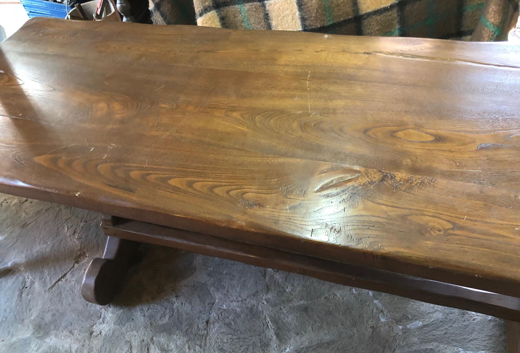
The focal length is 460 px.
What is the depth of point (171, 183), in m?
0.992
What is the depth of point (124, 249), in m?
1.481
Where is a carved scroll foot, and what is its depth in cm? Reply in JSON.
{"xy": [108, 271], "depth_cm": 141.8}
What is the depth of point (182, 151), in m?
1.047
